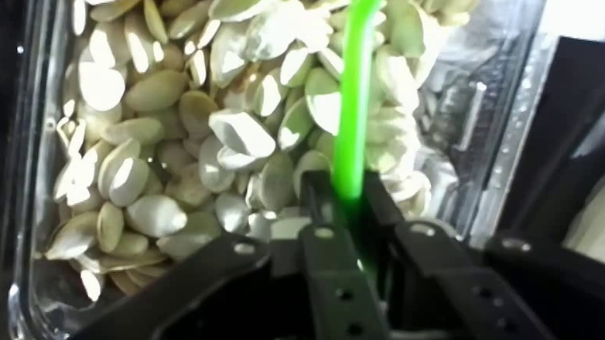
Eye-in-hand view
deeper object, the spot at x=227, y=255 vs the spot at x=398, y=79: The spot at x=398, y=79.
measured depth of the spot at x=601, y=164: 24.0 cm.
front-most of the spot at x=377, y=217, the spot at x=552, y=222: The spot at x=377, y=217.
3D distance between the spot at x=145, y=270 and the spot at x=581, y=38: 19.0 cm.
the spot at x=581, y=38 observed depth: 23.6 cm.
the spot at x=145, y=270 range from camera: 17.4 cm.
Euclidean distance the spot at x=552, y=222 to the spot at x=377, y=217: 12.9 cm.
